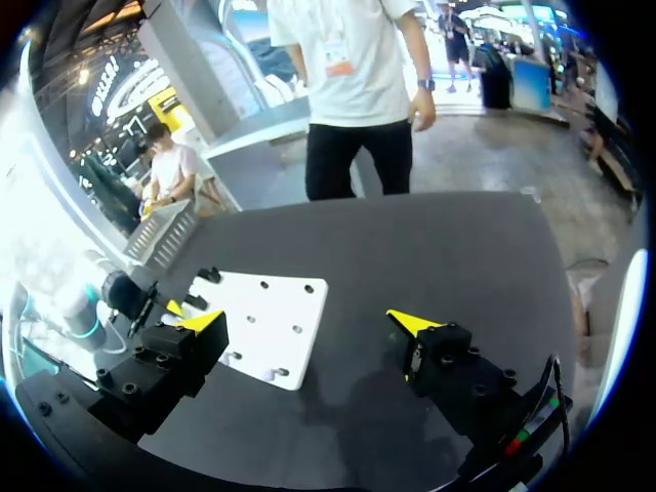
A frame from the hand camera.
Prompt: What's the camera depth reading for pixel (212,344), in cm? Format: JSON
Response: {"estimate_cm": 8.1}

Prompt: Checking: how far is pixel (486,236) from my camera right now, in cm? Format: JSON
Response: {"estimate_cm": 24.3}

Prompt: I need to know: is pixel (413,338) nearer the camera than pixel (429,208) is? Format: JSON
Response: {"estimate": true}

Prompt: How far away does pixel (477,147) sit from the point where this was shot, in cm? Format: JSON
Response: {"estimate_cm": 152.3}

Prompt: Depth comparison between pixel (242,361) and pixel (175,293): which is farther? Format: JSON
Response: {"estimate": "pixel (175,293)"}

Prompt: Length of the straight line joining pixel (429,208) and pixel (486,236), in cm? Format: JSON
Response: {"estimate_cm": 10.8}

